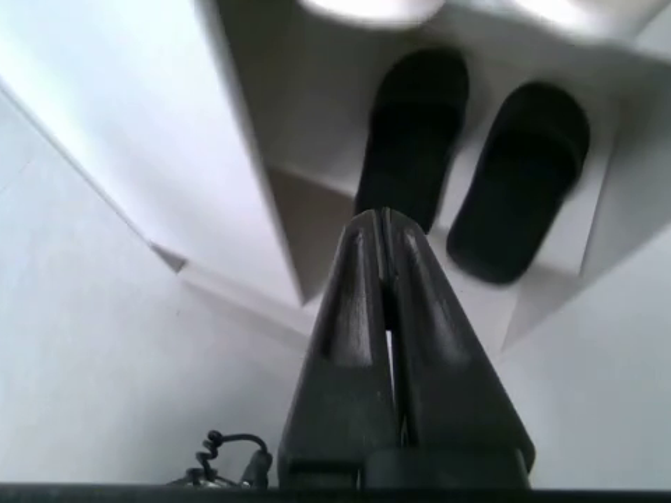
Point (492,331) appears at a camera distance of 64.3 cm.
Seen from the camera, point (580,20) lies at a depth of 21.3 cm.
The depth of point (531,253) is 42.4 cm.
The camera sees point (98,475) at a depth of 74.4 cm.
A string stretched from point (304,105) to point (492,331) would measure 40.0 cm.
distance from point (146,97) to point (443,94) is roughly 28.0 cm
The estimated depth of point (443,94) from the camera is 46.2 cm.
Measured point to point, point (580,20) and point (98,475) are 86.5 cm apart.
